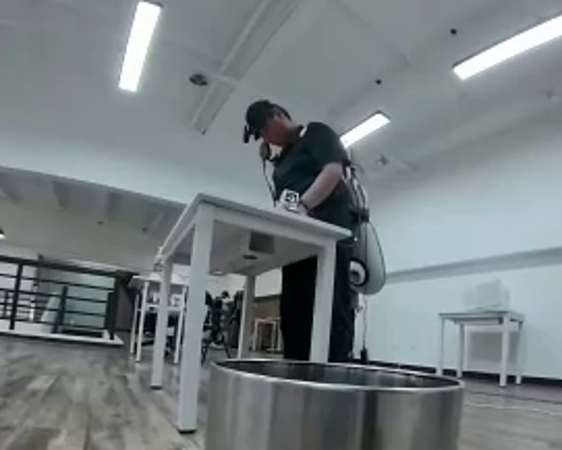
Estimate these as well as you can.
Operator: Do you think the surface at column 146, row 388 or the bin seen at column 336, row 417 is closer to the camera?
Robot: The bin seen at column 336, row 417
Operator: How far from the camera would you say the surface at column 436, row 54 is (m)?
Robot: About 3.30 meters
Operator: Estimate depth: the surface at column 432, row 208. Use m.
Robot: About 4.39 meters
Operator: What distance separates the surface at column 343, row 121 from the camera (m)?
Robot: About 4.57 meters
